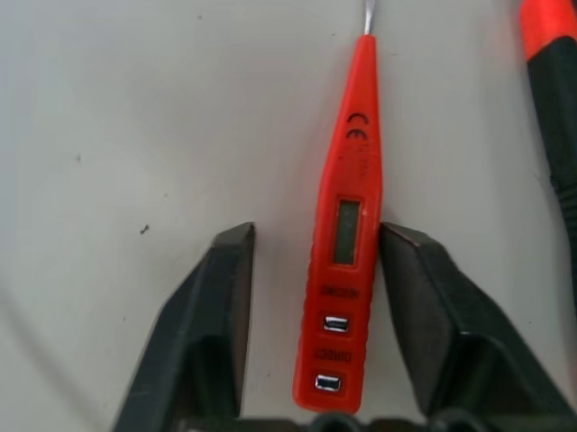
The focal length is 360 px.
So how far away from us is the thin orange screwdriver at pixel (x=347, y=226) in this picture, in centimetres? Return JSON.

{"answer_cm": 9.0}

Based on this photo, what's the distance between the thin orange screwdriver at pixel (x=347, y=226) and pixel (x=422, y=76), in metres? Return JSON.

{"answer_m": 0.050}

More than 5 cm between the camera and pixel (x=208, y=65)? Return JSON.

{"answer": true}

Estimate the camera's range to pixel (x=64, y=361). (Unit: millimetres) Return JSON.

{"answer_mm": 99}

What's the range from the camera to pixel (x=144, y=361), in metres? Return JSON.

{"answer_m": 0.060}

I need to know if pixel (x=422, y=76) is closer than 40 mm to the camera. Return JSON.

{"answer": false}

